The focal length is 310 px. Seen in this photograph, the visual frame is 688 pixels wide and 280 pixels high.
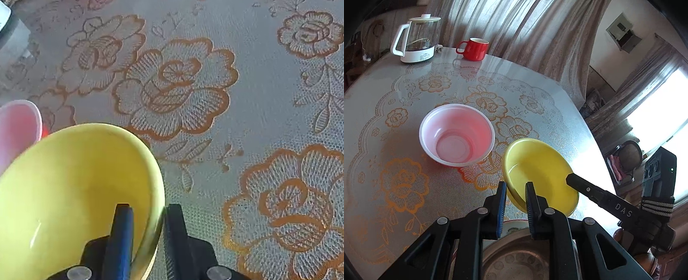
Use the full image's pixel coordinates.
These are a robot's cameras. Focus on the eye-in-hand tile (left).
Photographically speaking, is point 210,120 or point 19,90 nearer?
point 210,120

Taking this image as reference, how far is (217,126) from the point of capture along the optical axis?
22.7 centimetres

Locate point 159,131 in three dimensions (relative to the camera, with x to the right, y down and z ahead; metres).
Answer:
(-0.010, -0.007, 0.246)

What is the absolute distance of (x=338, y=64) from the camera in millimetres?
208

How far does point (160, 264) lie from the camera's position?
0.624 ft

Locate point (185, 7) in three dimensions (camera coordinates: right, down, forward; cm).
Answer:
(1.6, -13.9, 31.2)

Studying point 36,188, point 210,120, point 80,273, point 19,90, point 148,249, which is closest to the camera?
point 80,273

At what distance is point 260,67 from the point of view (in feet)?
0.776

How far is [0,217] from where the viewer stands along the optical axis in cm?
16.2

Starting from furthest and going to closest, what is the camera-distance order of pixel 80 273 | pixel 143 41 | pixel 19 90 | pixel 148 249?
pixel 19 90 > pixel 143 41 > pixel 148 249 > pixel 80 273

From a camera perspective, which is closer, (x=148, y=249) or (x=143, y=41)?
(x=148, y=249)

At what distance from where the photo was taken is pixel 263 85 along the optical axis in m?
0.228

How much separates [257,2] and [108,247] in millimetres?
265

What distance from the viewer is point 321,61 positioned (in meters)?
0.215

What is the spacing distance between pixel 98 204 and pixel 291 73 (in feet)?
0.543

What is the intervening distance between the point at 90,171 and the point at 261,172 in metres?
0.107

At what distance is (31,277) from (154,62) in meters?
0.213

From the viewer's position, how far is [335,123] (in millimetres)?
190

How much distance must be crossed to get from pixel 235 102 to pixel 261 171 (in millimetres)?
61

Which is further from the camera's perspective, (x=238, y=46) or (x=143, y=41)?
(x=143, y=41)

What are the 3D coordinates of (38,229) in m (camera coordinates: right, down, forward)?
(-0.079, 0.055, 0.172)

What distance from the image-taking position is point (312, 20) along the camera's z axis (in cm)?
23.7

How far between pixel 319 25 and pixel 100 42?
0.235 meters
